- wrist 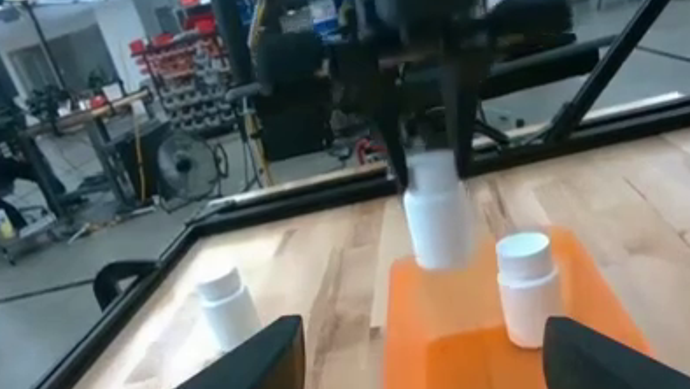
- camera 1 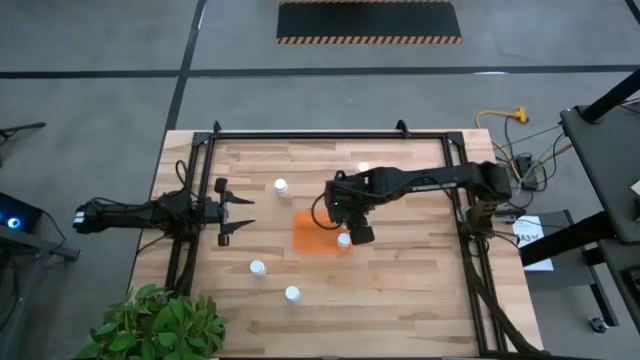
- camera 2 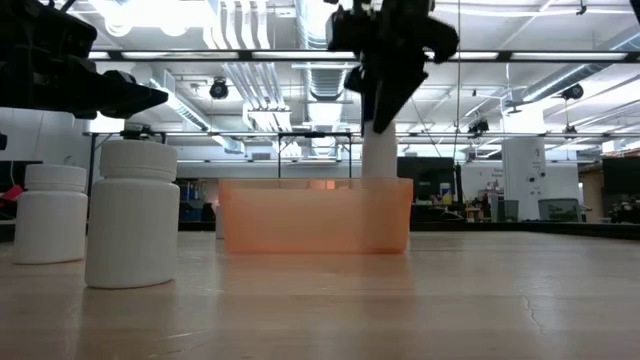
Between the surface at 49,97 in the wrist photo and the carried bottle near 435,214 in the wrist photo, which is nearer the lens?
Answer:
The carried bottle near 435,214 in the wrist photo.
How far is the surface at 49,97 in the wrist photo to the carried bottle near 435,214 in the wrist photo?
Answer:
About 4.08 meters.
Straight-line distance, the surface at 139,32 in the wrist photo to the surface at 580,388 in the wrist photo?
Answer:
About 4.66 meters.
